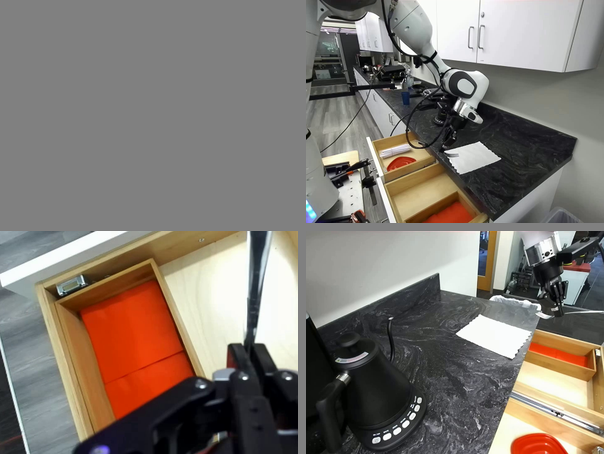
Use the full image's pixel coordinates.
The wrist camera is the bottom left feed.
Measured from the camera, the spot at (12, 324) is 147.3 cm away.
Relative to the camera, the spot at (74, 375) sits at a depth of 42.2 cm.
The estimated distance from the spot at (141, 249) to the spot at (60, 393) is 103.7 cm.
The camera's distance to the spot at (296, 342) comes out to 41.5 cm.
The spot at (62, 237) sits 149.9 cm from the camera.
Measured in 3D, the distance from the spot at (74, 375) to the spot at (296, 342) is 31.0 cm.
The photo places the spot at (60, 393) at a depth of 134.4 cm.
The direct distance between the spot at (227, 332) and the spot at (12, 324) works out to 125.5 cm.
